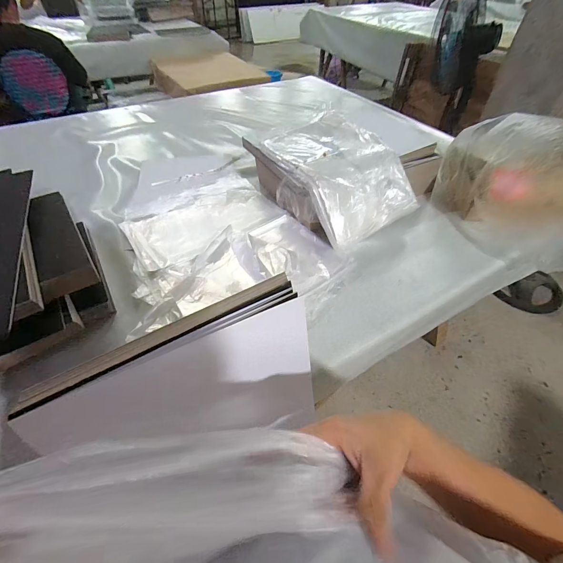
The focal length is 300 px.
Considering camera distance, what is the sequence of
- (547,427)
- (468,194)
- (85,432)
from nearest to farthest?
(85,432) → (468,194) → (547,427)

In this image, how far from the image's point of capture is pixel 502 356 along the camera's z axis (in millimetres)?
1310

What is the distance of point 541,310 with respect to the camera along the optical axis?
5.008ft

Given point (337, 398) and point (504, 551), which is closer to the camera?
point (504, 551)

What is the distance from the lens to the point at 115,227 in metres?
0.686

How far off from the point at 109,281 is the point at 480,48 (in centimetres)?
189.7

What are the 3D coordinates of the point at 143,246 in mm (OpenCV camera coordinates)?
(-279, -71, 608)

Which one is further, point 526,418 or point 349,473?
point 526,418

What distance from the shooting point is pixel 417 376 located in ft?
3.974

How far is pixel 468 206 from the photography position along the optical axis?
2.156 feet

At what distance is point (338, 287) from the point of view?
54.5 cm

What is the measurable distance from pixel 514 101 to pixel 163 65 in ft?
6.638

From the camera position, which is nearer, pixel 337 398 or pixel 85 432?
pixel 85 432

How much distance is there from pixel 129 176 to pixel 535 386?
167.7 centimetres

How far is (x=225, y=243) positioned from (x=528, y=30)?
1414 millimetres

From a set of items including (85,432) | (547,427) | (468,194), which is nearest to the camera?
(85,432)

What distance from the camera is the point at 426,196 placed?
0.755 m

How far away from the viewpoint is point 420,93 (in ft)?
7.099

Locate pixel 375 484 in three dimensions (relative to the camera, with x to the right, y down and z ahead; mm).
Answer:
(66, 144, 213)

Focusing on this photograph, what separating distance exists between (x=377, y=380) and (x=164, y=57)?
7.616 ft

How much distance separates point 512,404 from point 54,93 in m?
2.537

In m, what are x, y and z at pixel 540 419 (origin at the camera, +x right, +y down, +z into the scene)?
(0.984, 0.524, 1.143)

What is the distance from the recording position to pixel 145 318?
1.579 feet
